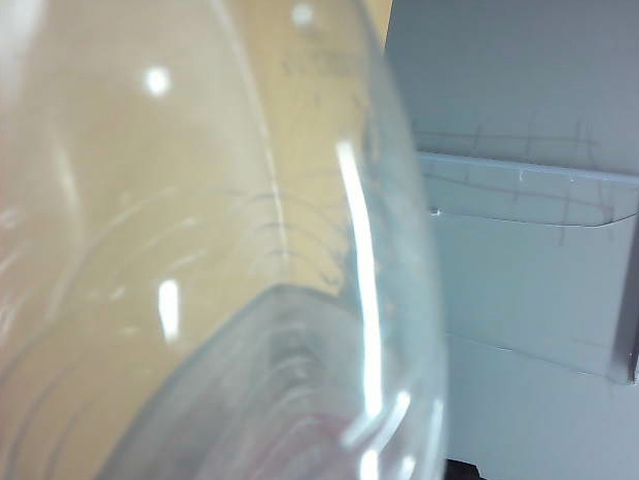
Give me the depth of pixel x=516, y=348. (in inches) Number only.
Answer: 61.7
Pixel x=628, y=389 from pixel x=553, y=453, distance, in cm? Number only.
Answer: 31.6
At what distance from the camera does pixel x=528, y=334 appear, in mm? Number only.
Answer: 1555
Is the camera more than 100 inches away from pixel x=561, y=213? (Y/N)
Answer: N
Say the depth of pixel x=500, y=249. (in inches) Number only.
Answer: 62.2
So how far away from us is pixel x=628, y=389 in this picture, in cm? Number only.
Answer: 145.7
